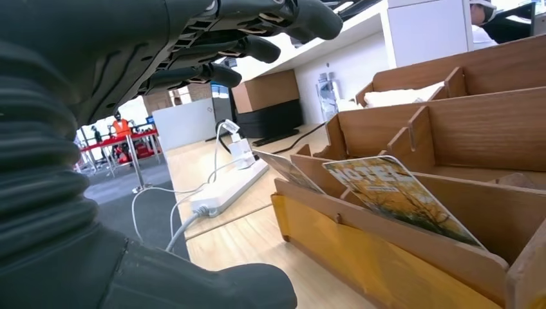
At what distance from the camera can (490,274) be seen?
0.10m

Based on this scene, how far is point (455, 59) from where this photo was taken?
0.22m
